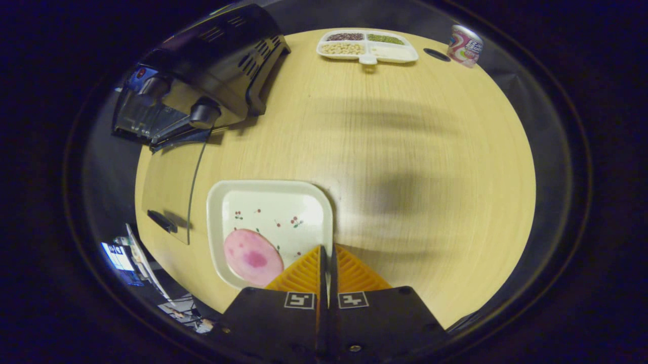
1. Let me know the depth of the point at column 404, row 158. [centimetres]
Seen from the camera, the point at column 404, row 158 lies at a depth of 13.8 cm.
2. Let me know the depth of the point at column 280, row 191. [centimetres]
Seen from the camera, the point at column 280, row 191 lies at a depth of 15.0 cm.
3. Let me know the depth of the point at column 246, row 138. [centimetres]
Seen from the camera, the point at column 246, row 138 lies at a depth of 17.4 cm.
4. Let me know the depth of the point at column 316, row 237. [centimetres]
Seen from the camera, the point at column 316, row 237 lies at a depth of 14.1 cm.
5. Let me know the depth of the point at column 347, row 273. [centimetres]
Seen from the camera, the point at column 347, row 273 lies at a depth of 9.5 cm.
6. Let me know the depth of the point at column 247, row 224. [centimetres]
Seen from the camera, the point at column 247, row 224 lies at a depth of 15.4 cm.
